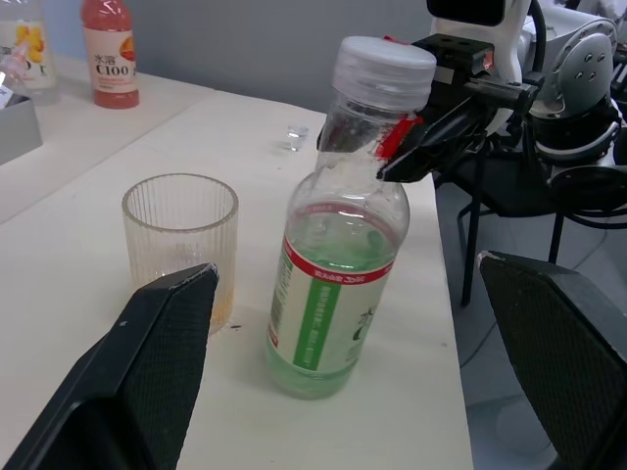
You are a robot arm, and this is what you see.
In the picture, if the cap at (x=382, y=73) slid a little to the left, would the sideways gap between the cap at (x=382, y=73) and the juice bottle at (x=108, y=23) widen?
no
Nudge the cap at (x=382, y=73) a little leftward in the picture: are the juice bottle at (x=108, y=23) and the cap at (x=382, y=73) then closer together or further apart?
closer together
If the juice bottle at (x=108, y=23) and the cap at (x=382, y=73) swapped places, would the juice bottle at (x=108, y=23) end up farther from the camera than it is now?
no
